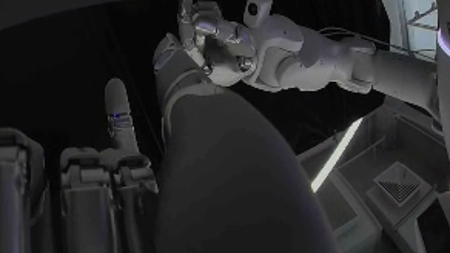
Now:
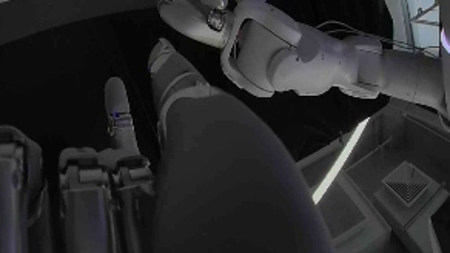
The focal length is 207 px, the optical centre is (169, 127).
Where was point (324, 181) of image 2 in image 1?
[316, 178]
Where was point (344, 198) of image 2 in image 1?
[336, 195]
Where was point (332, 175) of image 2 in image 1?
[324, 173]
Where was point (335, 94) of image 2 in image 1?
[331, 91]
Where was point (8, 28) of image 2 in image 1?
[0, 14]
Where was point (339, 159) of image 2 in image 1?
[332, 157]
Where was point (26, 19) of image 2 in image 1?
[20, 5]
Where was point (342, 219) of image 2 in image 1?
[334, 217]
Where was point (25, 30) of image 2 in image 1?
[18, 16]
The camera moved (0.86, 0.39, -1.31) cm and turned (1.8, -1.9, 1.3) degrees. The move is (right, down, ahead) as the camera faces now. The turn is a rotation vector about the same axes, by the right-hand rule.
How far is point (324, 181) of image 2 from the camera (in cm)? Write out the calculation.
In image 1: (316, 178)
Lens distortion: too large to triangulate
Estimated depth ≈ 143.8 cm
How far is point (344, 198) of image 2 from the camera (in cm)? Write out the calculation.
In image 1: (336, 195)
Lens distortion: too large to triangulate
Estimated depth ≈ 177.9 cm
